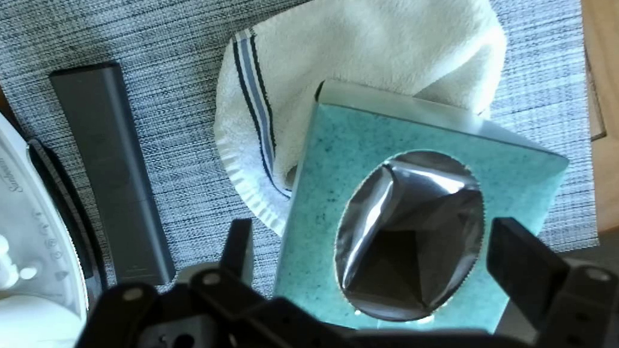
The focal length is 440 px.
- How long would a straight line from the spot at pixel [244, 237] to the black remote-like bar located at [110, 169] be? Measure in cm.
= 23.5
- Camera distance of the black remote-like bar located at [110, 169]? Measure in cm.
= 33.2
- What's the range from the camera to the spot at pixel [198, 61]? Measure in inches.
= 13.0
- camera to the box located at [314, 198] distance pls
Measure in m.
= 0.200
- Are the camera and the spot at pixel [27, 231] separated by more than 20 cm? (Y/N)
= Y
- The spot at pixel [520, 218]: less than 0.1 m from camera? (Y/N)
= N
